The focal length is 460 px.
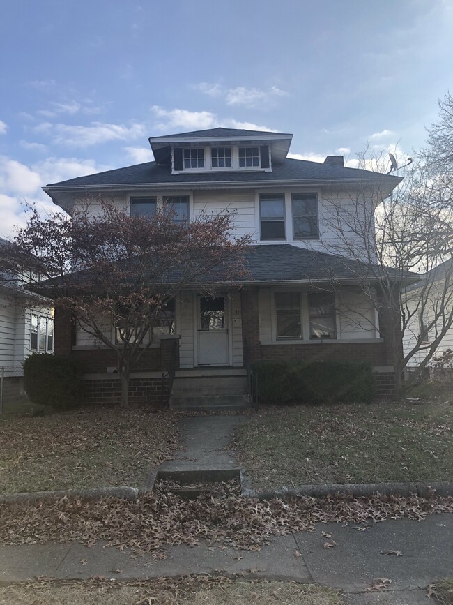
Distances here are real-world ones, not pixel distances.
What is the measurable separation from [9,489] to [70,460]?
1.02 m

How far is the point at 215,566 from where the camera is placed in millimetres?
3723

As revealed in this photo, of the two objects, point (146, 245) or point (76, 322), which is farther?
point (76, 322)

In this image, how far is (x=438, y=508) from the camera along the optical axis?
4875 mm

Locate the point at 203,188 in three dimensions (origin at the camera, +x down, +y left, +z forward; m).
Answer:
(-3.25, 0.66, 13.00)

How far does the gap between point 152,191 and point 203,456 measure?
8608 millimetres

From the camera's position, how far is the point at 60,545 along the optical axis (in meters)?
4.19

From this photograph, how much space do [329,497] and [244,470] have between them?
117 cm

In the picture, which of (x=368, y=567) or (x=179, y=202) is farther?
(x=179, y=202)

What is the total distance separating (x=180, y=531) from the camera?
441cm

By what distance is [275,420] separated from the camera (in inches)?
340

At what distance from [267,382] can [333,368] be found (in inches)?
60.1

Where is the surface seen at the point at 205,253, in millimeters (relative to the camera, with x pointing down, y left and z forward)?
(-997, 420, 9336)

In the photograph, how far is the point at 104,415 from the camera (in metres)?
9.57

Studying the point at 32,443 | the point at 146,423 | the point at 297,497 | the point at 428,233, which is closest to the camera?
the point at 297,497

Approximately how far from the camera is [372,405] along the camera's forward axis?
990cm

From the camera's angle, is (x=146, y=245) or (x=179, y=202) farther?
(x=179, y=202)

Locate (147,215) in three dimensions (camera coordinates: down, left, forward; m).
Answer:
(-2.35, 2.13, 12.33)

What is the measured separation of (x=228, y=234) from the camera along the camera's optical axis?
10000 mm

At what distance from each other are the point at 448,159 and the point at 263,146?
5485 mm

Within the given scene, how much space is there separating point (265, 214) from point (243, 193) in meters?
0.89

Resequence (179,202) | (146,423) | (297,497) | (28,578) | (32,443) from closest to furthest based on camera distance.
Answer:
(28,578) → (297,497) → (32,443) → (146,423) → (179,202)

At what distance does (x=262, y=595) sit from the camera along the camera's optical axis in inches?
130
